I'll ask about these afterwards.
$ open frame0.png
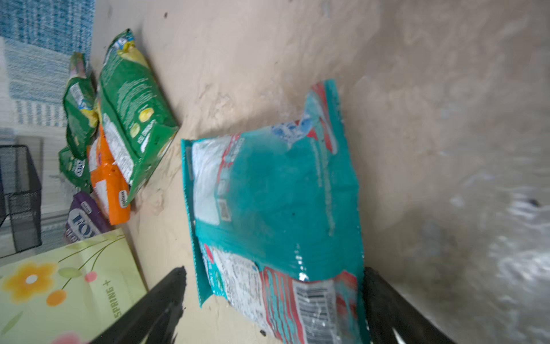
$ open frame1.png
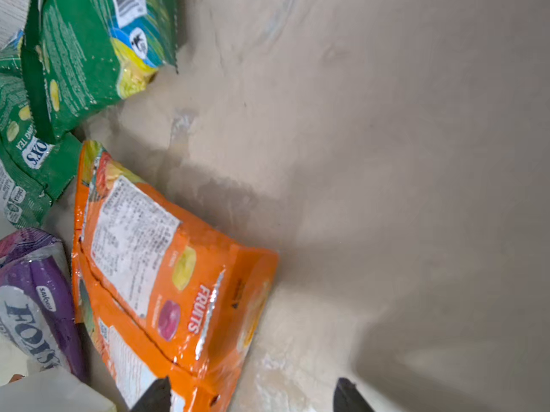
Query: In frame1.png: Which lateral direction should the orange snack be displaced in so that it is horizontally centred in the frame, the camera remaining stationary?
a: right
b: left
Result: a
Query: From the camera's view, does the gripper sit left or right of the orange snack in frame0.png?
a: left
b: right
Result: b
